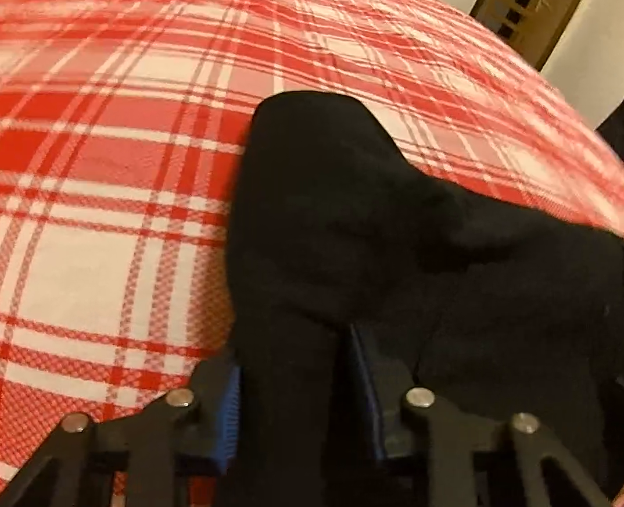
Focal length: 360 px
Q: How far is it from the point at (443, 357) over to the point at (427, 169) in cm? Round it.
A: 15 centimeters.
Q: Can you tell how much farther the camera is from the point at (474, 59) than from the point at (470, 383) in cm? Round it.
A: 41 centimeters.
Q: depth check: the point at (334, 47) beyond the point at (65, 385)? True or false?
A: True.
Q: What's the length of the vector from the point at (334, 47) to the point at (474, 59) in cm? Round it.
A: 36 centimeters.
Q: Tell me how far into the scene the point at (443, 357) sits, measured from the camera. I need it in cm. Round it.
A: 13 centimeters.
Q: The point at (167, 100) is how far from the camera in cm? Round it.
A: 19 centimeters.
